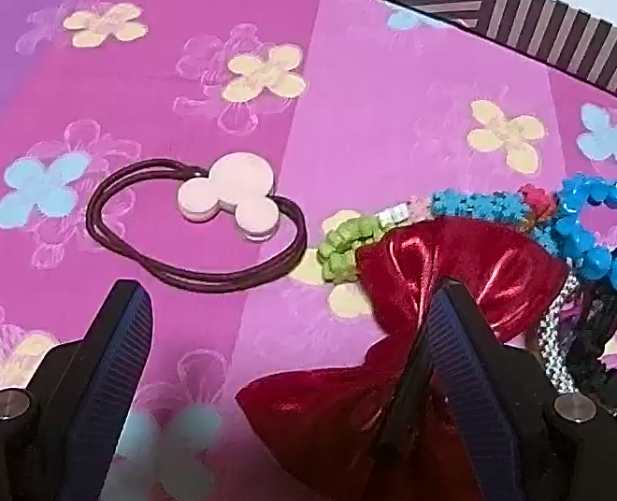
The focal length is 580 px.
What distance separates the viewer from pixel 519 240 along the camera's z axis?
0.17 m

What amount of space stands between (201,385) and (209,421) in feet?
0.04

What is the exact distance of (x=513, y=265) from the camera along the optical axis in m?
0.17

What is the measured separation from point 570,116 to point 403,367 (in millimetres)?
152

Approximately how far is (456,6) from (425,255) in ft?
0.48

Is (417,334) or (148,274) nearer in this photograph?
(417,334)

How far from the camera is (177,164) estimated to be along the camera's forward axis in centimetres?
20.9

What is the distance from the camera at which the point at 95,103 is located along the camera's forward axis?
22.8 cm

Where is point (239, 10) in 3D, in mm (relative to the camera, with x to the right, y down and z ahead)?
(-34, -117, 264)

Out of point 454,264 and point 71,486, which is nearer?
point 71,486

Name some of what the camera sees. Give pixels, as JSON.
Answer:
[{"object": "shiny red bow", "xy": [418, 361]}]

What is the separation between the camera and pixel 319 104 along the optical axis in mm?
234

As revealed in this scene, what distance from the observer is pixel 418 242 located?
0.17m

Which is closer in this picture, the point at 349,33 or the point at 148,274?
the point at 148,274

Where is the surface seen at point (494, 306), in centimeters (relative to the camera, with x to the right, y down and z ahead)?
(5.5, 1.8, 16.4)

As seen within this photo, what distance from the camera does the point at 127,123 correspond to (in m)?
0.22

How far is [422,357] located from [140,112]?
0.15 metres

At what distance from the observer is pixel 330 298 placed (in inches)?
7.44
